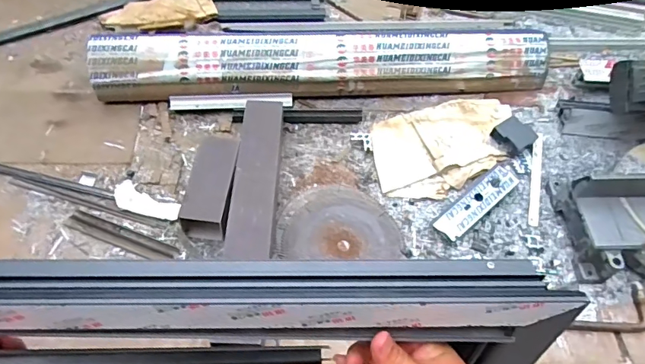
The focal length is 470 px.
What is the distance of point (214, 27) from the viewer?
1.250 metres

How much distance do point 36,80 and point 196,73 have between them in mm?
394

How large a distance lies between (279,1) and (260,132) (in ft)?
1.774

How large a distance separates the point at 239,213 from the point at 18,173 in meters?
0.487

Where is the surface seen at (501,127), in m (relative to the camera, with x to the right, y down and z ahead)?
(0.406, -0.123, 1.070)

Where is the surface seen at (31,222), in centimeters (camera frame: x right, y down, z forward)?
(-56.4, 7.9, 92.0)

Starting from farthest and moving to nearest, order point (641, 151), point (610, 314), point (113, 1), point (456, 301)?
point (113, 1)
point (641, 151)
point (610, 314)
point (456, 301)

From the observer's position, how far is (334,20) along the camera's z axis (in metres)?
1.283

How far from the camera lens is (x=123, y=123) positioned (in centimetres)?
105.7

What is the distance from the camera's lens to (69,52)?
116.0cm

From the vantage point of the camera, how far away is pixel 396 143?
3.500 ft

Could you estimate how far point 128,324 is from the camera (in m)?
0.404

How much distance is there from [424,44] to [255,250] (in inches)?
24.59

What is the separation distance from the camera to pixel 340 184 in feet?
3.369

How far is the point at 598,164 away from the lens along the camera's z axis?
1032 millimetres

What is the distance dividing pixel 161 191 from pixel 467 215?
2.056ft

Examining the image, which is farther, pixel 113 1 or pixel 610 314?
pixel 113 1

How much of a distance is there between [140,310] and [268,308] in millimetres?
110

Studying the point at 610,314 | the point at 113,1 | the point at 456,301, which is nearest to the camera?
the point at 456,301

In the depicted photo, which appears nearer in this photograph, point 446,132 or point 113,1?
point 446,132

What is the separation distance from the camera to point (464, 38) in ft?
3.629

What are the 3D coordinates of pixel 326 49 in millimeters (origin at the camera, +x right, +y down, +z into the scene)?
(10, -302, 1083)

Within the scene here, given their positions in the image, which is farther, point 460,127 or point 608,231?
point 460,127
